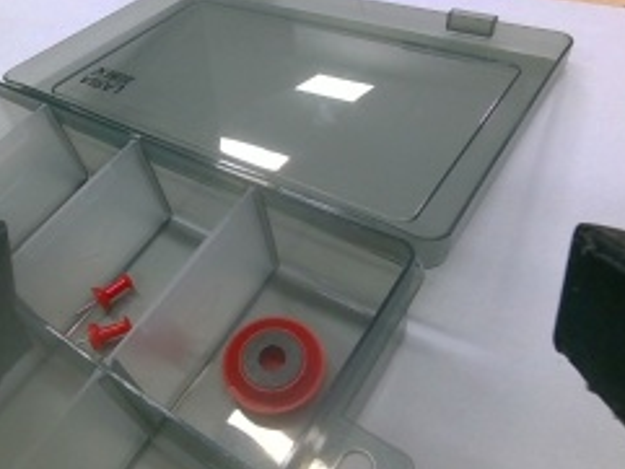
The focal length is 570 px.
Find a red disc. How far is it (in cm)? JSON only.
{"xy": [273, 361], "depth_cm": 16.2}
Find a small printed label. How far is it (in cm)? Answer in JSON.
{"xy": [110, 81], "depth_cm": 25.2}
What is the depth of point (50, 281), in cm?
17.4
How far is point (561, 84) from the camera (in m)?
0.217
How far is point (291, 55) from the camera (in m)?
0.259
